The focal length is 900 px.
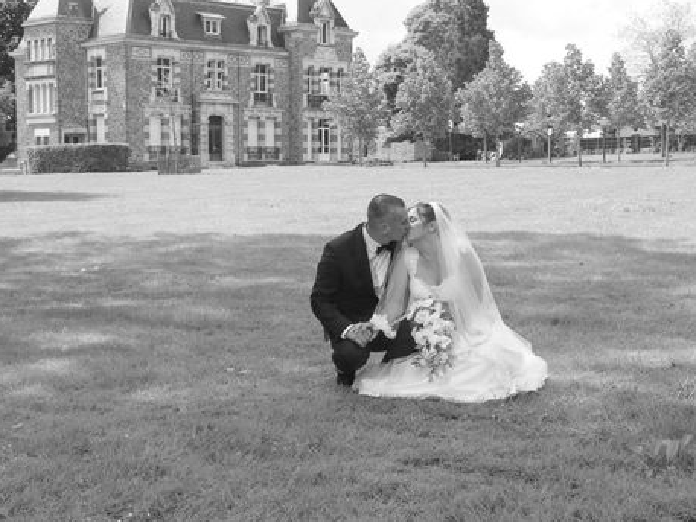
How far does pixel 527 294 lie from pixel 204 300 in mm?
3561

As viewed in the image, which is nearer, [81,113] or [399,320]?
[399,320]

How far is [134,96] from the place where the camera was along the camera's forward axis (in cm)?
5692

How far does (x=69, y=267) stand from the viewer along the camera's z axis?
503 inches

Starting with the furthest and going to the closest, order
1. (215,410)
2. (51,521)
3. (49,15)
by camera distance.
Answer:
1. (49,15)
2. (215,410)
3. (51,521)

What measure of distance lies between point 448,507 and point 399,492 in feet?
1.04

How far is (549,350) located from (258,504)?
368 centimetres

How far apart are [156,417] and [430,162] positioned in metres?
64.7

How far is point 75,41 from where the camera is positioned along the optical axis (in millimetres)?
57327

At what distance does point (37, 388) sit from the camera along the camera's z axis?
21.6 feet

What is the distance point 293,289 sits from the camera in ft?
34.7

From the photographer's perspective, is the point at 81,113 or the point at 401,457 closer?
the point at 401,457

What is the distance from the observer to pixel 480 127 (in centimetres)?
6273

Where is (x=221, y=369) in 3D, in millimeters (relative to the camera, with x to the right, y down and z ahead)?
(-986, 843, 7162)

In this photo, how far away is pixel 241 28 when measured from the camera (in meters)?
62.4

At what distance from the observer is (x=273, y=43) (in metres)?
63.9

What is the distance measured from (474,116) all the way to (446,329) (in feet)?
188

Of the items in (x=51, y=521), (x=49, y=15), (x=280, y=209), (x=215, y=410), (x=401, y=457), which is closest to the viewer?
(x=51, y=521)

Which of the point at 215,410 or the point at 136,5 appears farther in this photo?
the point at 136,5

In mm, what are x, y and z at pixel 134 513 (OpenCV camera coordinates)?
(-1016, 1204, 4416)

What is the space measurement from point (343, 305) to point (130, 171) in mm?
49074

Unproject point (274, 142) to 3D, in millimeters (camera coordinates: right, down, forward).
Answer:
(-5168, -8418, 64012)

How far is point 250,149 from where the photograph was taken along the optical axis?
6291 cm
